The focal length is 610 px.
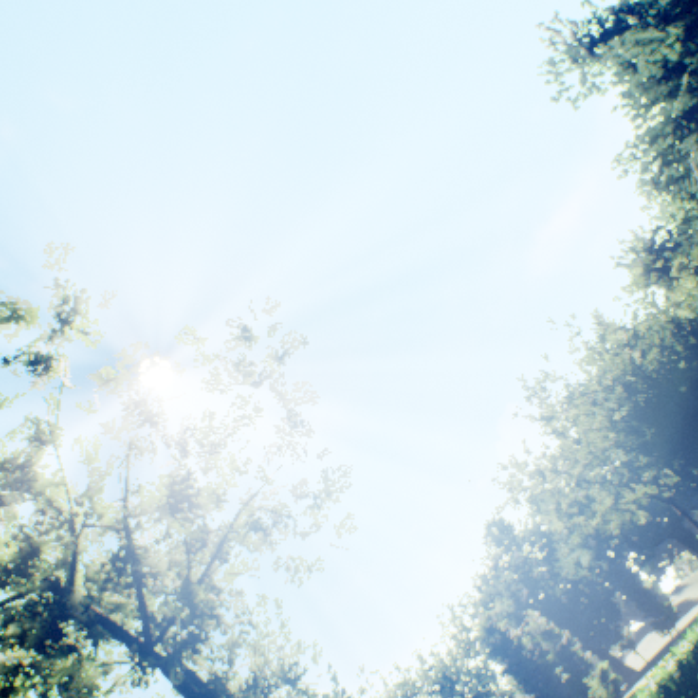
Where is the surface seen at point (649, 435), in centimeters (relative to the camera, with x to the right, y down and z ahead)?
(2126, 628, 4157)

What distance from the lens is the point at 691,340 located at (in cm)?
3906

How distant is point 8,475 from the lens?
58.8ft

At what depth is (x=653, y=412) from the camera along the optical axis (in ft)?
134

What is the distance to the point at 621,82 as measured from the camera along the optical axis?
40.9 m

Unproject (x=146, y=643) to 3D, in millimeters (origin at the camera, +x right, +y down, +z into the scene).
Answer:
(-6200, 9181, 18373)

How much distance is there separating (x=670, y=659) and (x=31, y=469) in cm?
3248

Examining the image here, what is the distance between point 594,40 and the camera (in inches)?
1613

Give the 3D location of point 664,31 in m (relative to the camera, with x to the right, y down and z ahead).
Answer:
(17.68, -17.50, 34.47)

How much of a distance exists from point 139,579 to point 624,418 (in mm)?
36552

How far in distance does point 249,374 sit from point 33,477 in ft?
25.0

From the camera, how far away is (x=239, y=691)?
2250cm

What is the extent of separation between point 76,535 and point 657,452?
37.4 m

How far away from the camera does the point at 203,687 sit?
18.1 m

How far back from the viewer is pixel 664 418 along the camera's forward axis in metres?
41.0

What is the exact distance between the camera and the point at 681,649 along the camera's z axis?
3155cm
